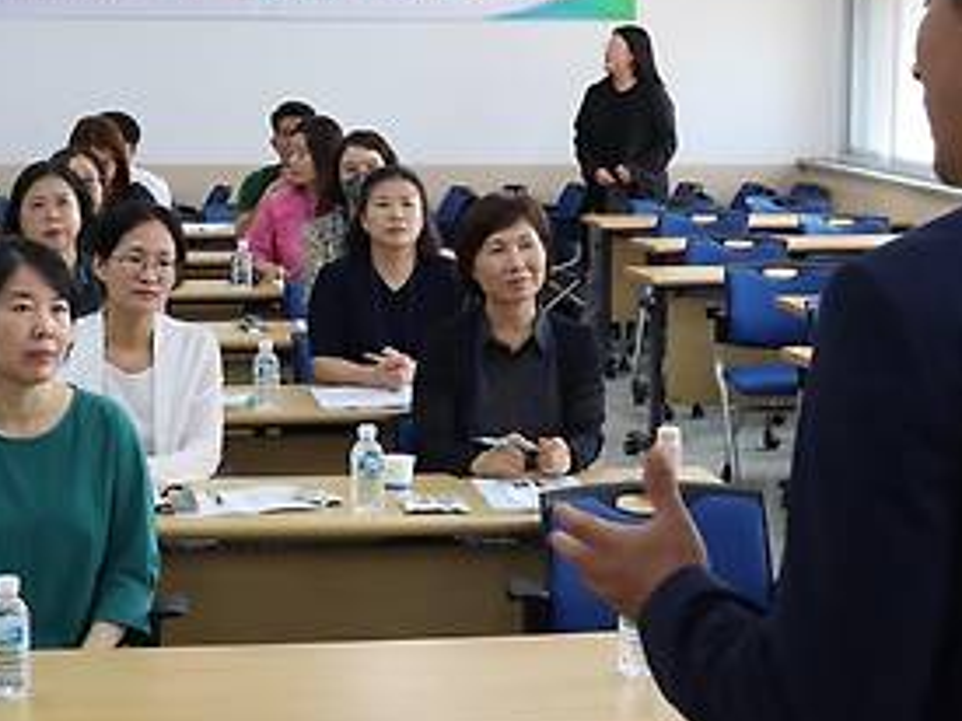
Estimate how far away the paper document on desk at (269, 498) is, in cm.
490.2
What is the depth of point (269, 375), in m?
6.389
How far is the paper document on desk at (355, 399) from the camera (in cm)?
627.3
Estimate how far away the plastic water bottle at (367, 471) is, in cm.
496.1
